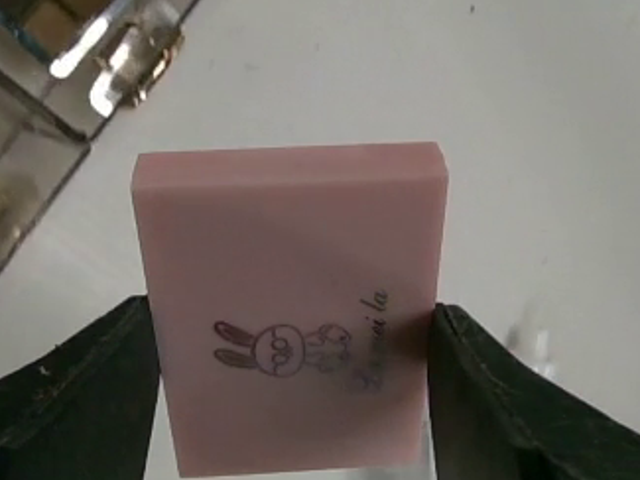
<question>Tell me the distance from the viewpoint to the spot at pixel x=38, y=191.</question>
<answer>26.4 centimeters</answer>
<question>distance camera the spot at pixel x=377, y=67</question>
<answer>40.4 centimeters</answer>
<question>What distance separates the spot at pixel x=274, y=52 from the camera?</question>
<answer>36.3 centimeters</answer>
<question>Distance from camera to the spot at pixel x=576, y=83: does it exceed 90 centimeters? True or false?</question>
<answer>false</answer>
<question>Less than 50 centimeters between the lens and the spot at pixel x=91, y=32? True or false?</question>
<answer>true</answer>
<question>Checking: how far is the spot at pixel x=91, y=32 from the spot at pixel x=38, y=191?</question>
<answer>6.7 centimeters</answer>
